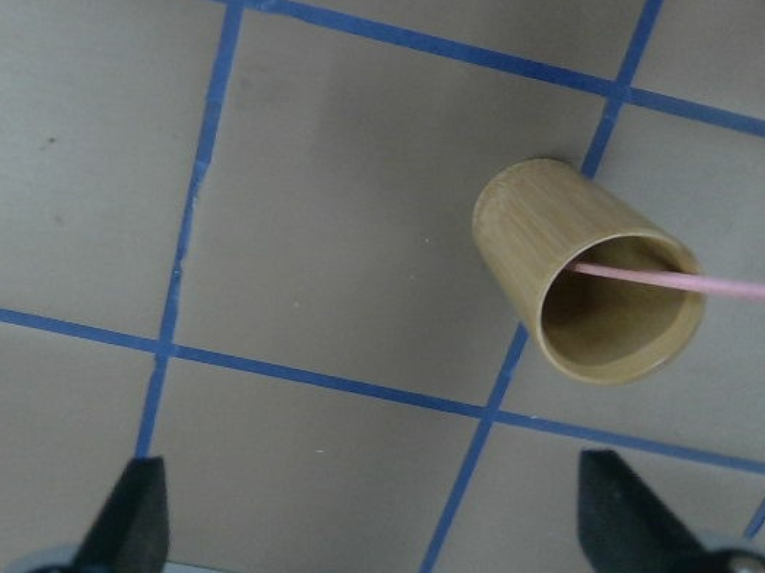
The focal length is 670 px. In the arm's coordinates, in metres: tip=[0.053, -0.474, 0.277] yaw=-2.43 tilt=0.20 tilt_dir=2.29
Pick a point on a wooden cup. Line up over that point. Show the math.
Wooden cup: pixel (608, 331)
Going straight down, the gripper lands at: (336, 189)
Gap right in the picture ≈ 0.143 m
Gap up in the picture ≈ -0.060 m
Picture right, in the arm's axes = (cos(yaw), sin(yaw)) = (cos(-2.43), sin(-2.43)) = (-0.757, -0.653)
Picture up, in the arm's axes = (-sin(yaw), cos(yaw)) = (0.653, -0.757)
Move = gap right × picture right + gap up × picture up = 0.143 × (-0.757, -0.653) + (-0.060) × (0.653, -0.757) = (-0.147, -0.048) m
Target = tip + move = (0.053, -0.474) + (-0.147, -0.048) = (-0.094, -0.522) m
Length of the move = √((-0.147)² + (-0.048)²) = 0.155 m
Lined up before moving (within 0.02 m)? 0.155 ≥ 0.02, so no
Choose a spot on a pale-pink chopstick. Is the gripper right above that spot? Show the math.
Pale-pink chopstick: pixel (688, 282)
Going straight down, the gripper lands at: (336, 189)
Gap right in the picture ≈ 0.161 m
Gap up in the picture ≈ -0.017 m
Picture right, in the arm's axes = (cos(yaw), sin(yaw)) = (cos(-2.43), sin(-2.43)) = (-0.757, -0.653)
Picture up, in the arm's axes = (-sin(yaw), cos(yaw)) = (0.653, -0.757)
Move = gap right × picture right + gap up × picture up = 0.161 × (-0.757, -0.653) + (-0.017) × (0.653, -0.757) = (-0.133, -0.092) m
Target = tip + move = (0.053, -0.474) + (-0.133, -0.092) = (-0.080, -0.566) m
Length of the move = √((-0.133)² + (-0.092)²) = 0.162 m
Lined up (within 0.02 m)? 0.162 ≥ 0.02, so no
